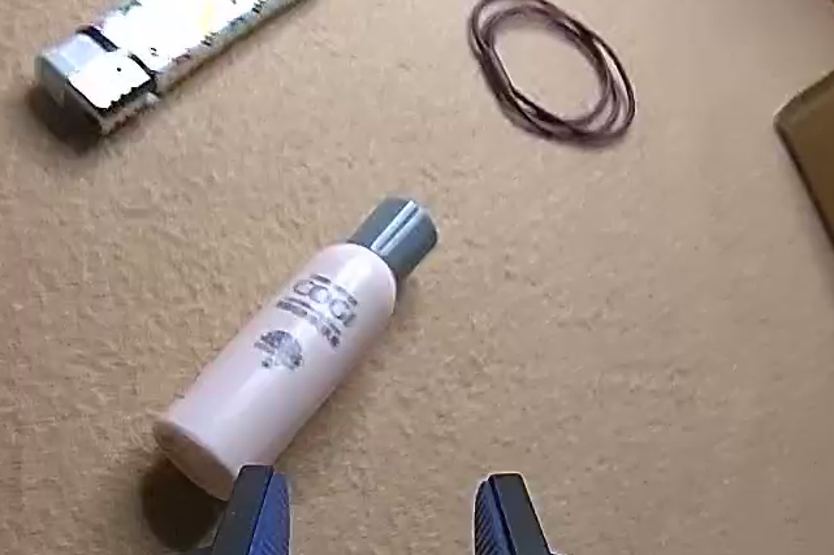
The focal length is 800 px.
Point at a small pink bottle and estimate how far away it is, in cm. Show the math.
Position in the image: (294, 345)
Endpoints: (261, 304), (345, 380)
Span in pixels = sqrt((345 - 261)**2 + (380 - 304)**2) = 113 px
Actual span ~ 2.1 cm
Depth = focal length * actual span / span in pixels = 800 * 2.1 / 113 = 14.9 cm
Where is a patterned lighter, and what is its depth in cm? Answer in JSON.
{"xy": [184, 33], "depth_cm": 16.9}
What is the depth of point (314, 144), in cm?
18.4
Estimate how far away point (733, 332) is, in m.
0.219
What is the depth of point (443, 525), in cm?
16.0
